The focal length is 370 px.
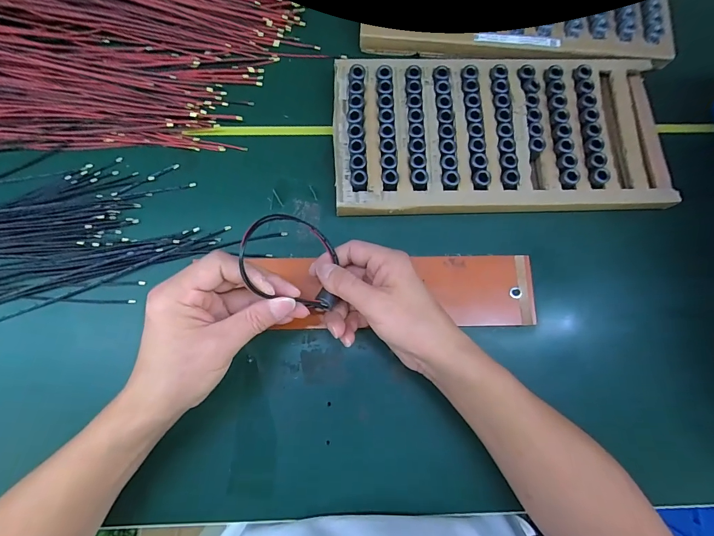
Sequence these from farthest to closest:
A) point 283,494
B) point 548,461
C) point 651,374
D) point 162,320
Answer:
point 651,374 > point 283,494 > point 548,461 > point 162,320

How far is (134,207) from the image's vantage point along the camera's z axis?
39.4cm

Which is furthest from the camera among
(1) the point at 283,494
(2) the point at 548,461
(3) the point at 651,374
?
(3) the point at 651,374

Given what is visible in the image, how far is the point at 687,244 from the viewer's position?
0.430m

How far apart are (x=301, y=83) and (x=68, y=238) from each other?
303 mm

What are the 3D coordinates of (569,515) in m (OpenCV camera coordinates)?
(0.163, 0.190, 0.282)

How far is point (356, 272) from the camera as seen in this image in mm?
343

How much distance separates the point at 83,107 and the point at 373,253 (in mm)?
362

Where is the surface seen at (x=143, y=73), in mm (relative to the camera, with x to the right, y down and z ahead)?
(-241, -220, 414)

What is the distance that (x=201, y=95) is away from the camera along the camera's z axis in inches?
16.51

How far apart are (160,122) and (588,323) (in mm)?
515

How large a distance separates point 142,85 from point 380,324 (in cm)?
37.9

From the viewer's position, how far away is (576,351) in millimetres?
389

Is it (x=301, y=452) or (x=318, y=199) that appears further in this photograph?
(x=318, y=199)

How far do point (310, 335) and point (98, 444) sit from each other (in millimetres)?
184

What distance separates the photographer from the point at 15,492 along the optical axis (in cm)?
25.9

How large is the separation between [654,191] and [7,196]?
2.253 ft

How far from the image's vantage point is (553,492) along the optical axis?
0.283 m

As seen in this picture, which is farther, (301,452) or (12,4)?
(12,4)

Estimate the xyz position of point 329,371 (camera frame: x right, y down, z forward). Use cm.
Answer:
(-2.7, 10.3, 36.5)

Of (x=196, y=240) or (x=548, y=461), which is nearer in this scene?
(x=548, y=461)

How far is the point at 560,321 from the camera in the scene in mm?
380

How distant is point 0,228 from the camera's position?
376mm
